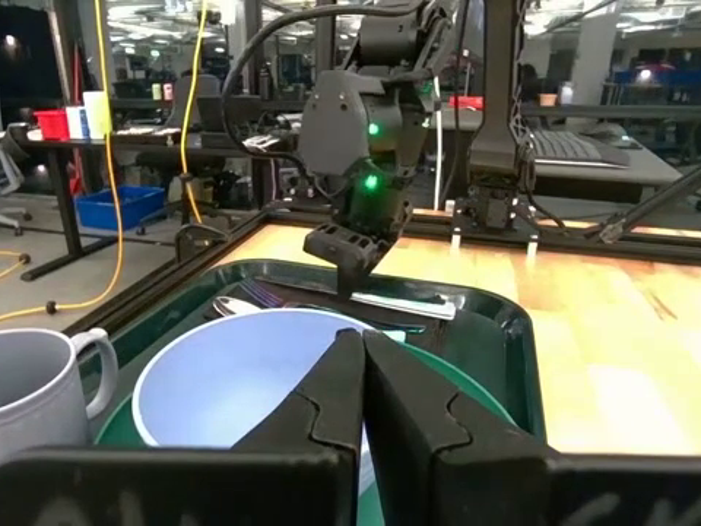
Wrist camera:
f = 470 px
the surface at (495, 374) depth value: 42 centimetres
the surface at (447, 433) depth value: 6 centimetres
the surface at (276, 181) depth value: 222 centimetres
the surface at (419, 317) depth value: 50 centimetres
the surface at (617, 184) depth value: 91 centimetres
the surface at (152, 111) depth value: 340 centimetres
